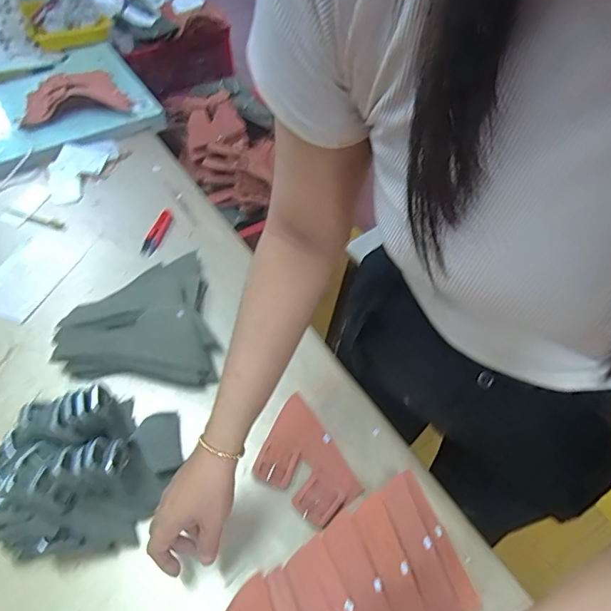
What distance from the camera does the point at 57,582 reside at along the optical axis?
45.4 cm

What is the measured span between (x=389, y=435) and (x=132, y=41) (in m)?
1.63

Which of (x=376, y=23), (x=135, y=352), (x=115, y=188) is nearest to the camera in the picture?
(x=376, y=23)

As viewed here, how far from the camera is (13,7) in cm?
108.3

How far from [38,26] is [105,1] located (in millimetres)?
577

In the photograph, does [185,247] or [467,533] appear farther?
[185,247]

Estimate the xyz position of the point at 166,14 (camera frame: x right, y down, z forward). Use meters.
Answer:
(-0.474, -0.981, 1.587)

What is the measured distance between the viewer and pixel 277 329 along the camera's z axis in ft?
1.37

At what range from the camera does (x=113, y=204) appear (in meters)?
0.83

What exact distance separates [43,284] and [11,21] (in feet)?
2.53

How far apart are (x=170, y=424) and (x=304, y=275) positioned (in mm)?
283

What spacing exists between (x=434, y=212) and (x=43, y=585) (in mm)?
524

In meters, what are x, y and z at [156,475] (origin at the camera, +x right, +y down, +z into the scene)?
(-0.171, 0.195, 0.506)

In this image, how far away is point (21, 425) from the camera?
49.7cm

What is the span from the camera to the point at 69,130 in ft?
3.00

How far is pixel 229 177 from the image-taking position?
105.3 centimetres

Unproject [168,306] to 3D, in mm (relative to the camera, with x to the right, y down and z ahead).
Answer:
(-195, 2, 642)

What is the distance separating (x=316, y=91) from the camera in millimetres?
260

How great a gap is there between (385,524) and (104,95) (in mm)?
1003

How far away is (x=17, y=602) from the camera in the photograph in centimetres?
43.8

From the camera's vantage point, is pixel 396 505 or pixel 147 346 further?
pixel 147 346

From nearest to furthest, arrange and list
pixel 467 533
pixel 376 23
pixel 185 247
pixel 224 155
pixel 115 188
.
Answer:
pixel 376 23 → pixel 467 533 → pixel 185 247 → pixel 115 188 → pixel 224 155

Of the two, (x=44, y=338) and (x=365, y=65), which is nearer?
(x=365, y=65)
